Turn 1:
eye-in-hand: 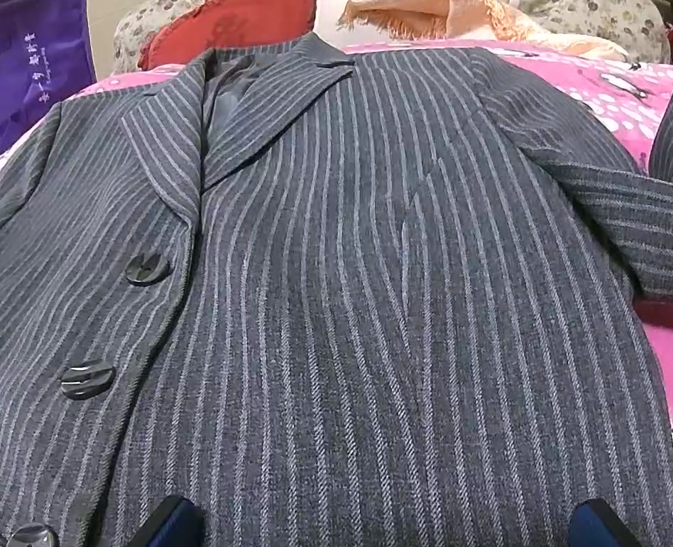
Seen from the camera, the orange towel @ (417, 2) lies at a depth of 24 inches.
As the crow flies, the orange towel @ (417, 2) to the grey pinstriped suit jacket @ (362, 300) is 26 inches.
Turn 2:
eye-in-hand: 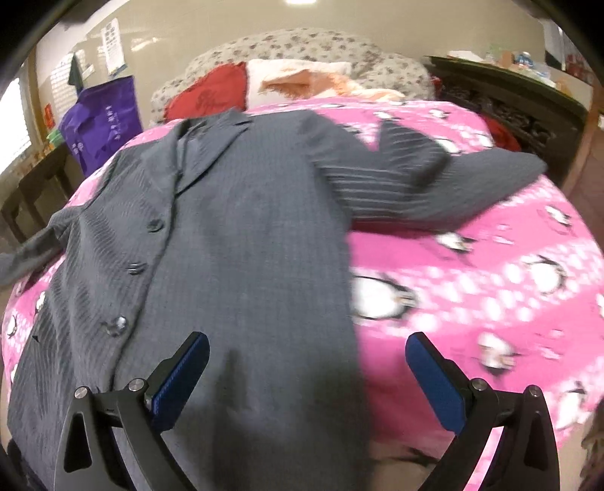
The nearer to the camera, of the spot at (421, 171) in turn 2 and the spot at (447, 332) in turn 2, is the spot at (447, 332) in turn 2.
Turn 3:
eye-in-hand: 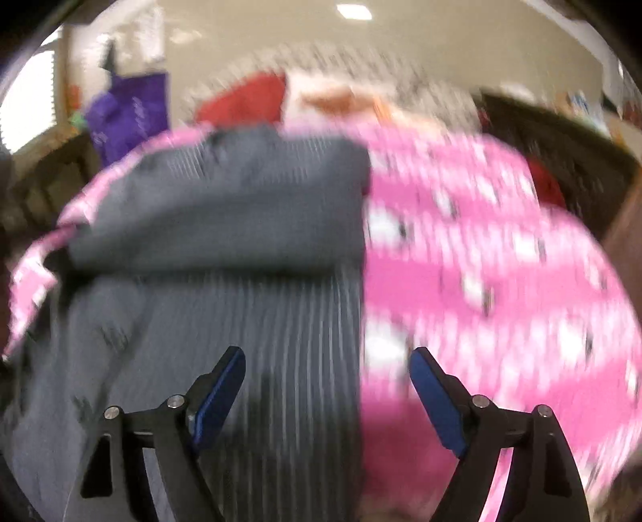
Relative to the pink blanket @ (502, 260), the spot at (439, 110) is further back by 19 inches.
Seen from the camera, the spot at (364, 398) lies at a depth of 6 inches.
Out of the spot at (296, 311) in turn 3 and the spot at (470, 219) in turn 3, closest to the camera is the spot at (296, 311) in turn 3.
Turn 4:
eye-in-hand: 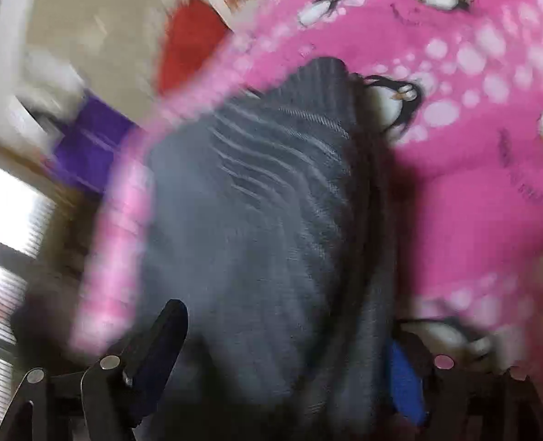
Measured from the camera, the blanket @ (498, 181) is 4 inches away.
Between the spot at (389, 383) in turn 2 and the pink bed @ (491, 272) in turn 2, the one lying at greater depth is the pink bed @ (491, 272) in turn 2.
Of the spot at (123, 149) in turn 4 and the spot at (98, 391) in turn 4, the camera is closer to the spot at (98, 391) in turn 4.
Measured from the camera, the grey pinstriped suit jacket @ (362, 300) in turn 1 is 6 inches away.
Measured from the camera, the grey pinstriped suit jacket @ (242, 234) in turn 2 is 8 inches away.
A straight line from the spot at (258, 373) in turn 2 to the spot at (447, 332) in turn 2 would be 5 inches long.
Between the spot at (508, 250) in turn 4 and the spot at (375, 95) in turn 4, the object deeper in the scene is the spot at (375, 95) in turn 4.
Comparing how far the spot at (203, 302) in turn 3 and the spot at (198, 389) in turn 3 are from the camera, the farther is the spot at (203, 302) in turn 3.
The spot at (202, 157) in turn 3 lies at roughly 12 inches from the camera.
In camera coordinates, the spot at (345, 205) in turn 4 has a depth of 4 inches.
